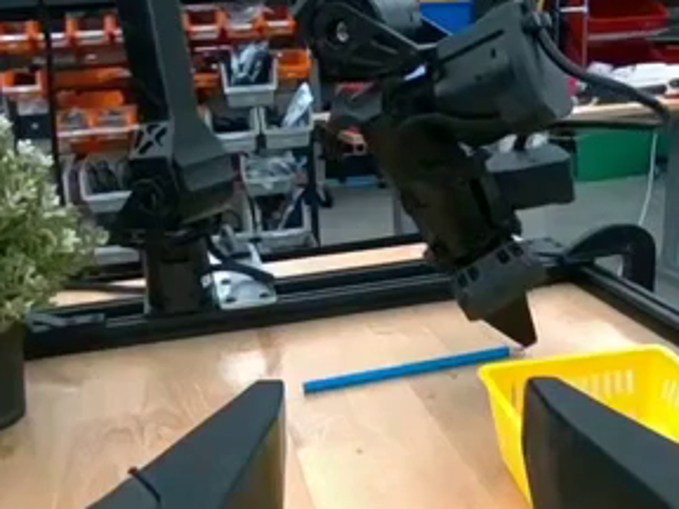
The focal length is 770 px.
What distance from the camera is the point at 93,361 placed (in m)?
0.623

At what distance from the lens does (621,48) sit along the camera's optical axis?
4799mm

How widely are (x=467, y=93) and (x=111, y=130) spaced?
2.047 m

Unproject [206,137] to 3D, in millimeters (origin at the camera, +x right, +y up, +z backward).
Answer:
(-111, 97, -634)

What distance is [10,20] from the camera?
226.8cm

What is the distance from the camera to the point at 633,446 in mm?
80

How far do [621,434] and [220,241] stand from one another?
63.6 cm

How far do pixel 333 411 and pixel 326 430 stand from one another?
2.5 centimetres

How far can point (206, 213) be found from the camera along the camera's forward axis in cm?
64.4

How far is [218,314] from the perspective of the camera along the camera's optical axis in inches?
26.21

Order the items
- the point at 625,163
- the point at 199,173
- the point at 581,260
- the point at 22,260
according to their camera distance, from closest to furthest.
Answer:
the point at 22,260 → the point at 199,173 → the point at 581,260 → the point at 625,163

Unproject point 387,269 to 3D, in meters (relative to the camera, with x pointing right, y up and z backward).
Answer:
(0.047, -0.015, -0.738)

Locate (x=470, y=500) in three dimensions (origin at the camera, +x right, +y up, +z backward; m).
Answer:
(0.071, -0.134, -0.409)

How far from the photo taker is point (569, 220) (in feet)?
11.986

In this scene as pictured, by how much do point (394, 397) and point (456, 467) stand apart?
96mm

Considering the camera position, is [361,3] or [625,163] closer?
[361,3]

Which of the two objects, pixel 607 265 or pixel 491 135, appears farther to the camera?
pixel 607 265

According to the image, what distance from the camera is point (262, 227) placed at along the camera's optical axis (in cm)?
248.7

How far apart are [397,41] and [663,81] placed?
102.28 inches

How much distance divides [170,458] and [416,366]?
1.641 feet

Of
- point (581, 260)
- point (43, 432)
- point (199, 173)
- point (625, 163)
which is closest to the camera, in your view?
point (43, 432)

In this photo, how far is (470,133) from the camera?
1.583 ft

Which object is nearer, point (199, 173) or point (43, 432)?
point (43, 432)
